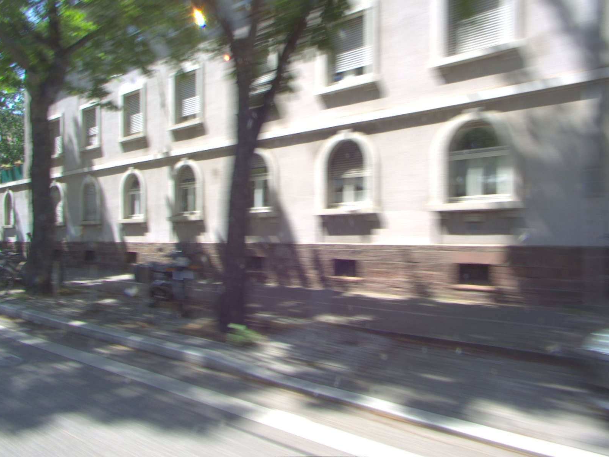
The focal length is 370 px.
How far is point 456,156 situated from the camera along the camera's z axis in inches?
314

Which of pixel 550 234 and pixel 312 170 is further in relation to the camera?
pixel 312 170

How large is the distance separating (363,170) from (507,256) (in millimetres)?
3746

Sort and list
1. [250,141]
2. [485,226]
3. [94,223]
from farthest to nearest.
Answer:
[94,223]
[485,226]
[250,141]

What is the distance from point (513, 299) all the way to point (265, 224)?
6507mm

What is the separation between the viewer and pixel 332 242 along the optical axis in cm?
952

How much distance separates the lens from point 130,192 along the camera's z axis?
1490 cm

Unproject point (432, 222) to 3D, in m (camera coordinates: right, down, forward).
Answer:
(2.81, -0.11, 8.06)

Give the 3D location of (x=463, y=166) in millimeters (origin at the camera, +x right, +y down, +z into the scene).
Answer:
(3438, -1292, 7940)

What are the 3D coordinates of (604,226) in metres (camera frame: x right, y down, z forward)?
(5.29, -0.03, 6.39)

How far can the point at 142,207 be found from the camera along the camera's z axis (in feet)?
48.6

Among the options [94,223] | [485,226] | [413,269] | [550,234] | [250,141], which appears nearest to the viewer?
[250,141]

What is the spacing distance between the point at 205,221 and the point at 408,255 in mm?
6774

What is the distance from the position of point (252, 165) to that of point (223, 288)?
1785 mm

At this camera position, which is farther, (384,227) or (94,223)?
(94,223)

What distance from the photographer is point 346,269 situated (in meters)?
9.32

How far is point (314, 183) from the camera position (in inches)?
388

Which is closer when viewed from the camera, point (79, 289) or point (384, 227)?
point (384, 227)

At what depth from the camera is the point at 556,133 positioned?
22.4 feet

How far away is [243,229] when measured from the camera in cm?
558

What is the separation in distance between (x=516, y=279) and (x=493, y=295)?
0.52 m

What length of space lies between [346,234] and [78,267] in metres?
12.6

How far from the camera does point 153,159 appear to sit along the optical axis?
1373 cm
